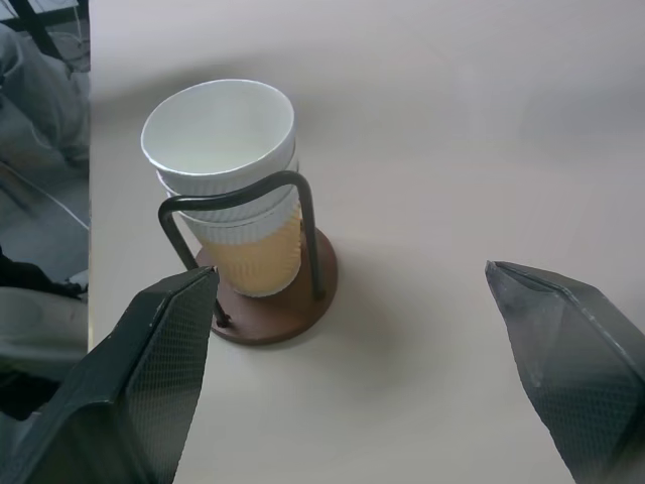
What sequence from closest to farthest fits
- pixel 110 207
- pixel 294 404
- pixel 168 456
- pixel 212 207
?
pixel 168 456 < pixel 212 207 < pixel 294 404 < pixel 110 207

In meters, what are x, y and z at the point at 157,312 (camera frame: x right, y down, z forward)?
(-0.028, 0.012, 0.070)

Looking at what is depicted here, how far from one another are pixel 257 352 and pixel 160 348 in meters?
0.187

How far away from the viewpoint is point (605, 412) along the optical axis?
0.208ft

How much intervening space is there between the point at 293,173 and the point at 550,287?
12.1 cm

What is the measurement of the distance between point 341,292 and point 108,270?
17.7 centimetres

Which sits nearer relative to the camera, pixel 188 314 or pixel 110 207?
pixel 188 314

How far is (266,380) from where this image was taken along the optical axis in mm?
236

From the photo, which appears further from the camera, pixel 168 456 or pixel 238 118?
pixel 238 118

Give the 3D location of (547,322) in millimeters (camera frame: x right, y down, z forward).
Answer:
(44, 15, 76)

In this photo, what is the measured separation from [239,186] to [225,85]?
0.062 metres

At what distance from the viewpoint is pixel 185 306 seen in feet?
0.260

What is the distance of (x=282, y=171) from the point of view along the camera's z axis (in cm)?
17.4

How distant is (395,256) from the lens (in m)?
0.283

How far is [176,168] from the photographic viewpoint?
7.08 inches

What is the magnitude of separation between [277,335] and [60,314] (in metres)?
0.375

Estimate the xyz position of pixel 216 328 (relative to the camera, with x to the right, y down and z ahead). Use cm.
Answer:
(-6.3, 5.4, 25.0)

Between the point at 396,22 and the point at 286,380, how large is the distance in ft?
1.502

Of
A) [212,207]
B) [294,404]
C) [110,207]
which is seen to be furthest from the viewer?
[110,207]

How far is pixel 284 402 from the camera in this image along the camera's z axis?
228mm

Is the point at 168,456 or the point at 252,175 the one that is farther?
the point at 252,175

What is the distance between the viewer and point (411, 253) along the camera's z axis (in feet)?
0.930

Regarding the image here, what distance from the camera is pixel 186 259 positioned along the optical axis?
0.198 m
